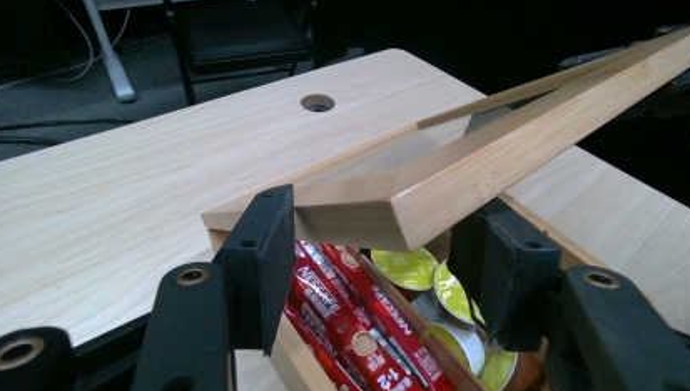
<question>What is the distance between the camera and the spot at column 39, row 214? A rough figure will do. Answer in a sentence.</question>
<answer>Looking through the camera, the spot at column 39, row 214 is about 14 in away.</answer>
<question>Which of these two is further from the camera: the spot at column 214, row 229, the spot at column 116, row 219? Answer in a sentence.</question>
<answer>Between the spot at column 214, row 229 and the spot at column 116, row 219, the greater distance from the camera belongs to the spot at column 116, row 219.</answer>
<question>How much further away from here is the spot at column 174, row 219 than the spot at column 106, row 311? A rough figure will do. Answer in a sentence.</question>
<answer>The spot at column 174, row 219 is farther from the camera than the spot at column 106, row 311 by 3 in.</answer>
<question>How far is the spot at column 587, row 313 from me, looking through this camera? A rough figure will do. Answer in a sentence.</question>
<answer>The z-distance from the camera to the spot at column 587, row 313 is 2 in.</answer>
